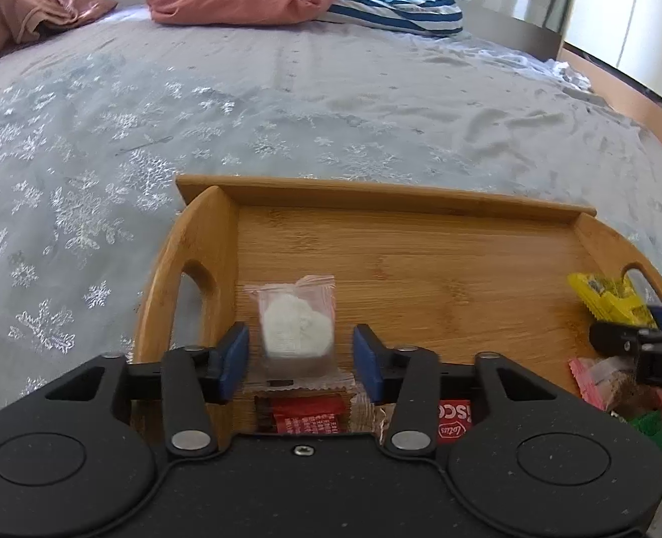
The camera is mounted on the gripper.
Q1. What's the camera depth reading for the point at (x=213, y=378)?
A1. 0.093 metres or so.

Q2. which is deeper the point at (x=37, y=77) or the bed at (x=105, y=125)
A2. The point at (x=37, y=77) is farther.

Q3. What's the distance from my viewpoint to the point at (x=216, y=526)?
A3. The depth is 0.042 metres.

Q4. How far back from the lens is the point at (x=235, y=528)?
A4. Its depth is about 0.043 metres.

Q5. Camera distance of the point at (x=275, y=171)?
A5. Estimated at 0.287 metres.

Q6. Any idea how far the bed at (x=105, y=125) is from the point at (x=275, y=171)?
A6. I'd say 0.192 metres.

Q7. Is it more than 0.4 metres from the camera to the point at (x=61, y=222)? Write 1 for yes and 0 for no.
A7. 0

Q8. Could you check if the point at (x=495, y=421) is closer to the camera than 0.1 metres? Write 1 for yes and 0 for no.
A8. 1

